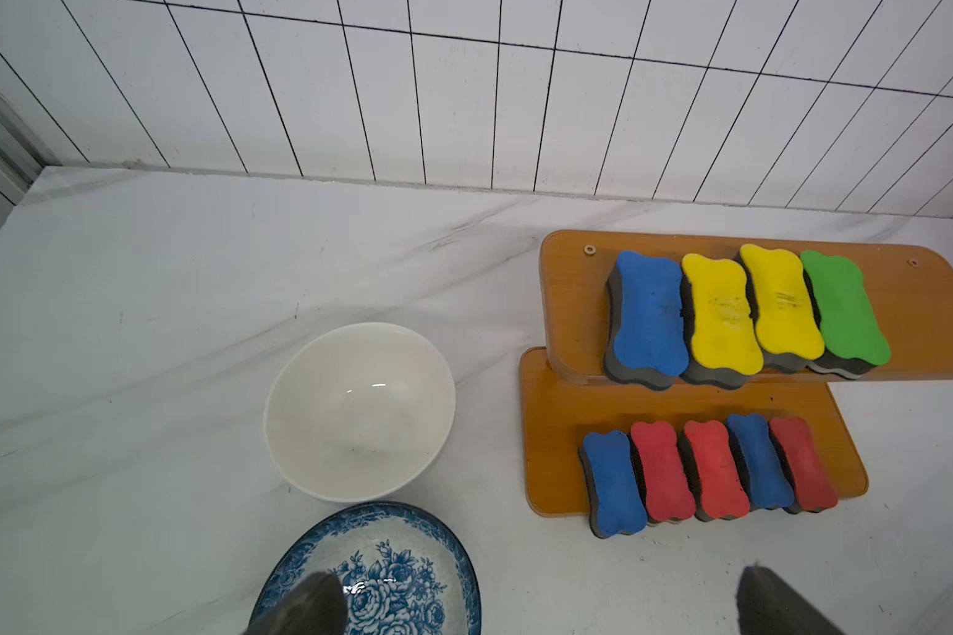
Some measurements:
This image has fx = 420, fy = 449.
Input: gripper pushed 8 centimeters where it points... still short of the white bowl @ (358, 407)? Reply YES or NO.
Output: YES
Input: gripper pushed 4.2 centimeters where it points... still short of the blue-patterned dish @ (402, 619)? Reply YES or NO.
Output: YES
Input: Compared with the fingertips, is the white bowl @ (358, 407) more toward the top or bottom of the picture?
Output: top
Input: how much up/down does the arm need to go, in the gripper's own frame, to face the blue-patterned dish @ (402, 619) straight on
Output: 17.1 centimeters down
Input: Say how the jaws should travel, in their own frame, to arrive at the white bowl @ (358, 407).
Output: 13.0 centimeters to the left, 9.4 centimeters down, 20.5 centimeters forward
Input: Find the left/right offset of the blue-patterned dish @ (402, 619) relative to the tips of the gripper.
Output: 7.9 centimeters to the left
